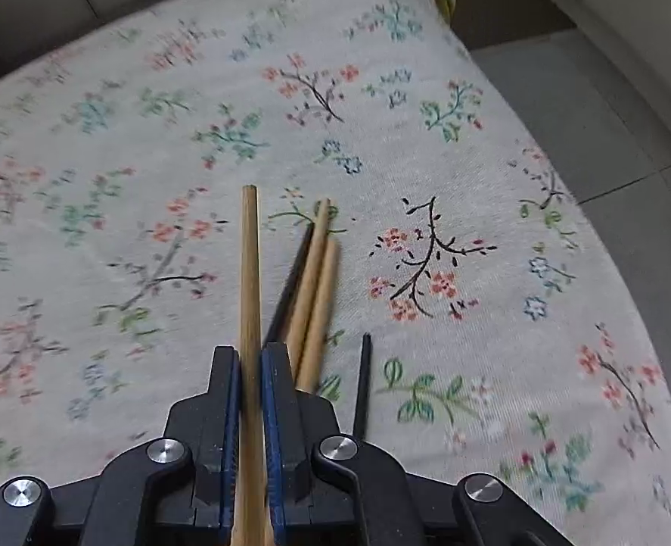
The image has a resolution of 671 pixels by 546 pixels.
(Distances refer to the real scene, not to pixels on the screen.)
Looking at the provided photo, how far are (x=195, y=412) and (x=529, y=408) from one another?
126mm

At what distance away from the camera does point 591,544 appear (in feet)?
0.443

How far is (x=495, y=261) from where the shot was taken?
188mm

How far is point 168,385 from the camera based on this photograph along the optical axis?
0.182 metres

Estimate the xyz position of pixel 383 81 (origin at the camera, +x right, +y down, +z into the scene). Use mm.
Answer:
(28, -101, 234)

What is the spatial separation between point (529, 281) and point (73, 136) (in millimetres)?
267

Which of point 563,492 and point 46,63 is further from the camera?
point 46,63

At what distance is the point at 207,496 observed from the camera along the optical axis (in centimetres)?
7.4

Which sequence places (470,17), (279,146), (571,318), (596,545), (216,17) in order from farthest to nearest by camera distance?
1. (470,17)
2. (216,17)
3. (279,146)
4. (571,318)
5. (596,545)

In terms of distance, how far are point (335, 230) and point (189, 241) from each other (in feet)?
0.223

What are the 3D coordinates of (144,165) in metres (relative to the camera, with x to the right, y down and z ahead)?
(-0.101, -0.058, 0.231)

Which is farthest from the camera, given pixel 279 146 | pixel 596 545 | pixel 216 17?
pixel 216 17

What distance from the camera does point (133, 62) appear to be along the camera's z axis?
269 mm

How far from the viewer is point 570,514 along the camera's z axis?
0.465ft

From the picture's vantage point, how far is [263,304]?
193mm

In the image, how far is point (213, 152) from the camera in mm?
229

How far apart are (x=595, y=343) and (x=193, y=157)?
0.211m

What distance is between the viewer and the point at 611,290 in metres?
0.188

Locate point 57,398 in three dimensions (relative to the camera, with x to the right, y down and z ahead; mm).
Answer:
(-125, 61, 183)

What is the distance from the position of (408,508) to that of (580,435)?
121mm

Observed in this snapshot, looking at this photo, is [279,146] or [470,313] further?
[279,146]

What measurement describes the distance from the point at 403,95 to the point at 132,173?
15.0 centimetres

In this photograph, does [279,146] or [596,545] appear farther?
[279,146]
